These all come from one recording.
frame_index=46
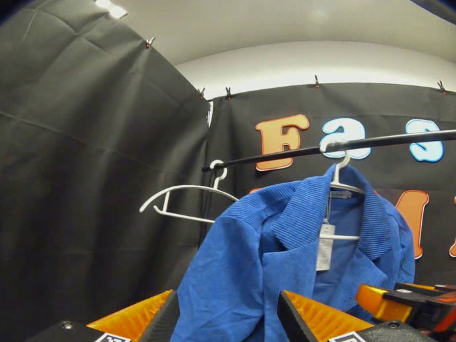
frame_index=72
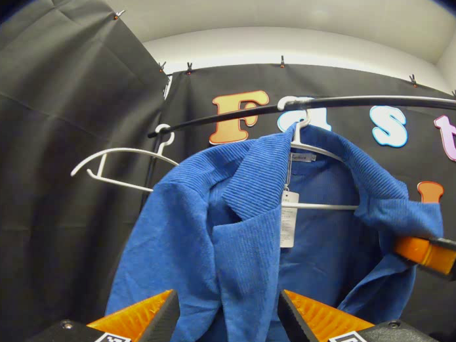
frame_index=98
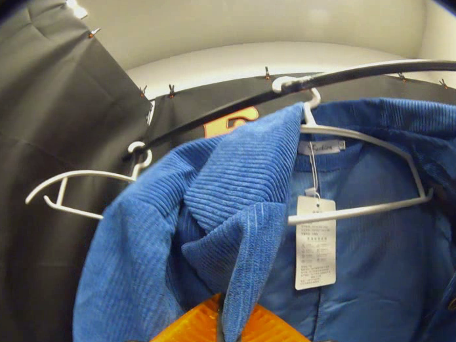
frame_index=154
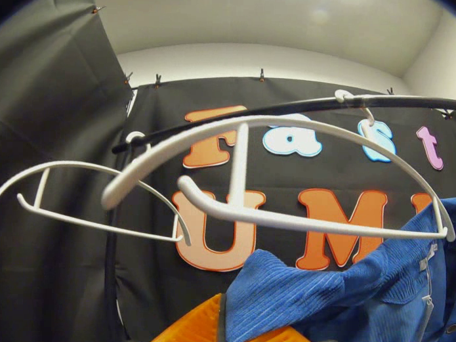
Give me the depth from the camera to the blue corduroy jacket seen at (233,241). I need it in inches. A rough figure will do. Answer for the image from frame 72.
The blue corduroy jacket seen at (233,241) sits 9in from the camera.
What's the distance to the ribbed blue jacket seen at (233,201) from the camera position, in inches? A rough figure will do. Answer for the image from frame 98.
Measured from the camera, the ribbed blue jacket seen at (233,201) is 5in away.
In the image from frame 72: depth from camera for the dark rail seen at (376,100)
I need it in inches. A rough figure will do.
Relative to the camera, the dark rail seen at (376,100) sits at a depth of 9in.
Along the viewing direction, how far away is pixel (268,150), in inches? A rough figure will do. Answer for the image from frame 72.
The depth at pixel (268,150) is 11in.
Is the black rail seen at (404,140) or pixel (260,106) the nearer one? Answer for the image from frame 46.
Looking at the black rail seen at (404,140) and pixel (260,106), the camera sits closer to the black rail seen at (404,140).
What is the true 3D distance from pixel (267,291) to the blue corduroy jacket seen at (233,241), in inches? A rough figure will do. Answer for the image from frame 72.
A straight line from pixel (267,291) to the blue corduroy jacket seen at (233,241) would be 3in long.
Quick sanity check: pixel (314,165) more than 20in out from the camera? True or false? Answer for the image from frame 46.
True
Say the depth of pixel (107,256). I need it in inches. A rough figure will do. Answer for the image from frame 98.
Pixel (107,256) lies at roughly 4in from the camera.
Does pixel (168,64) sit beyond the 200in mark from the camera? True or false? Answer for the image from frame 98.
False
